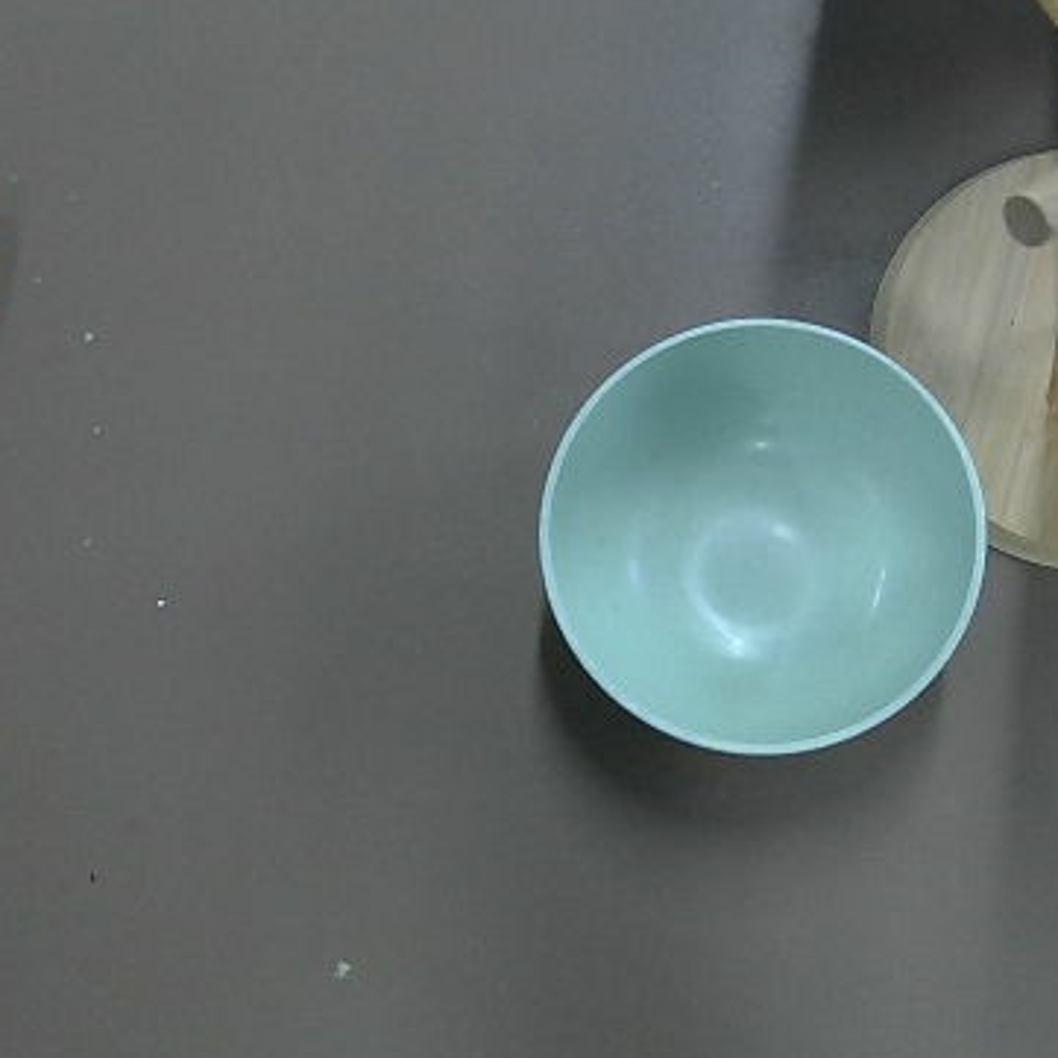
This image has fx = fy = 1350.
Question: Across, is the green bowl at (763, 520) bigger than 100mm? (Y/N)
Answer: Y

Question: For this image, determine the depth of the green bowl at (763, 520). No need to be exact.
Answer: 0.46m

